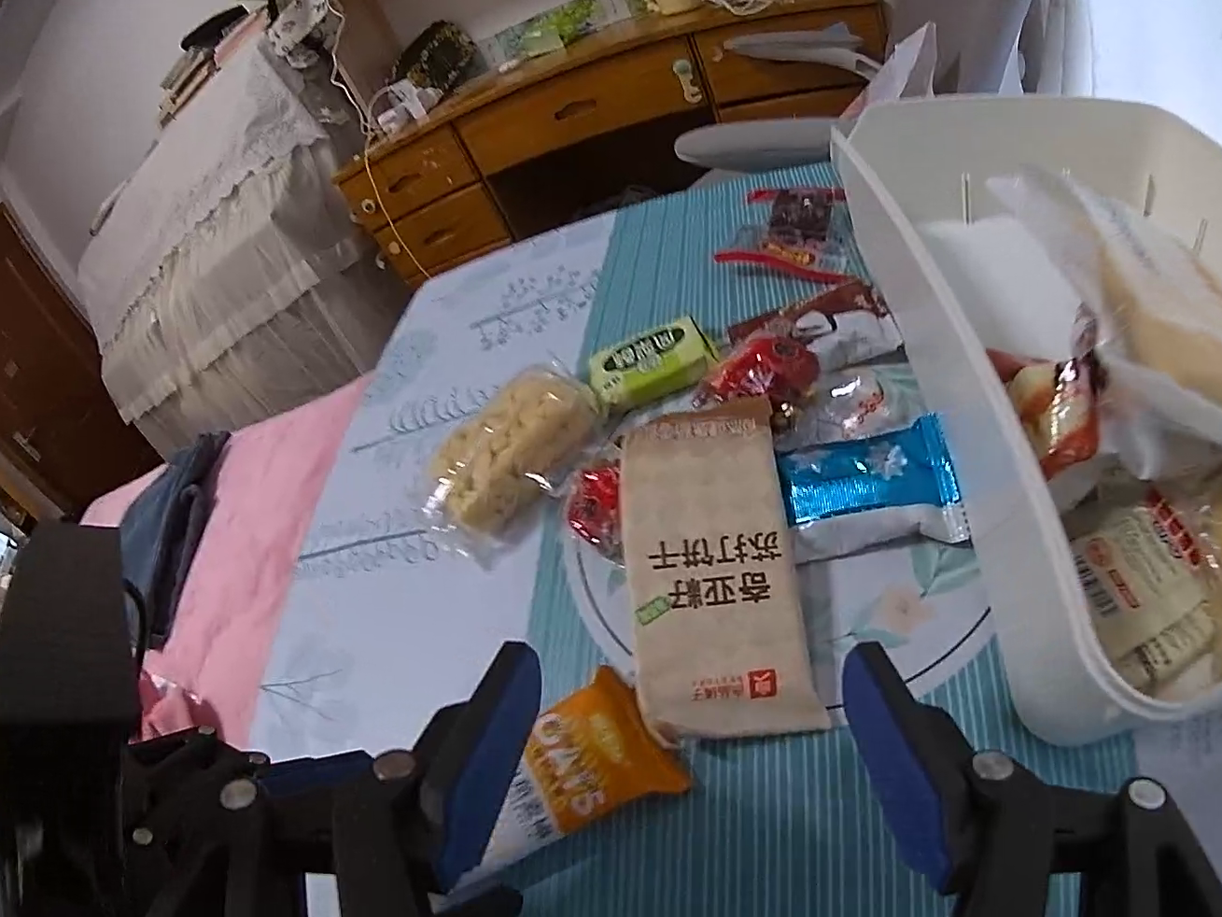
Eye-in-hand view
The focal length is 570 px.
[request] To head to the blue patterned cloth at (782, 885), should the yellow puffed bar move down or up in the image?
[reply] down
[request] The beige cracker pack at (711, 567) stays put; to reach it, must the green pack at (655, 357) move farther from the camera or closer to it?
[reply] closer
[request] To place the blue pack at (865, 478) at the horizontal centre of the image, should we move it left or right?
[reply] left
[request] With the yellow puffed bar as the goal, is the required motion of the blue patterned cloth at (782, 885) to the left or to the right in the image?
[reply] left
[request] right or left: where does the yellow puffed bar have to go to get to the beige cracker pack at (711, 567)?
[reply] right
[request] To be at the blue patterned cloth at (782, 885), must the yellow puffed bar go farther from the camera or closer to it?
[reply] closer
